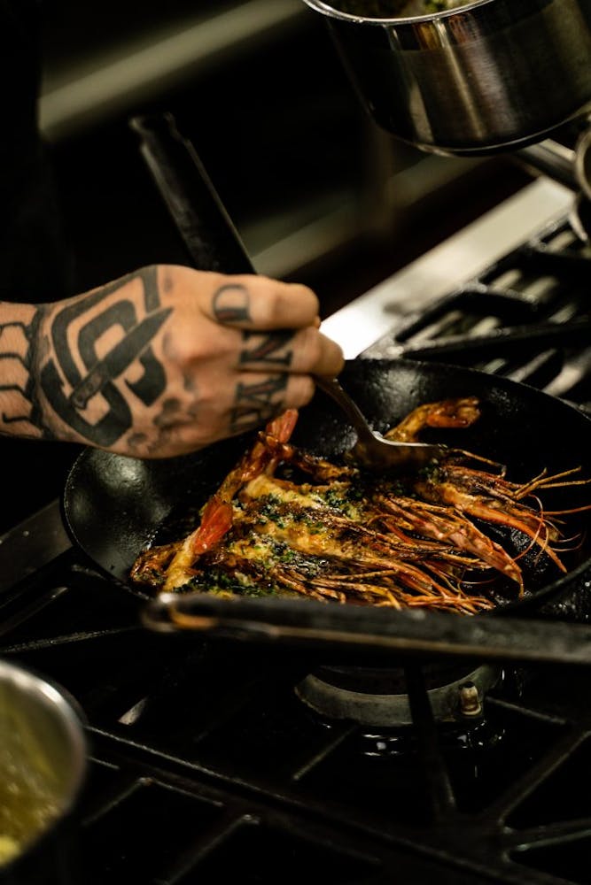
- closer to camera (the metal spoon at (375, 441) vs the stove burner at (392, 695)): the stove burner
- closer to camera (the point at (376, 752) vs the black handle at (190, 196)): the point at (376, 752)
- the spoon handle at (346, 406) depth value: 32.6 inches
- estimated depth of the point at (162, 565): 33.3 inches
- distance from the metal spoon at (375, 441) to the black handle at (190, 196): 7.6 inches
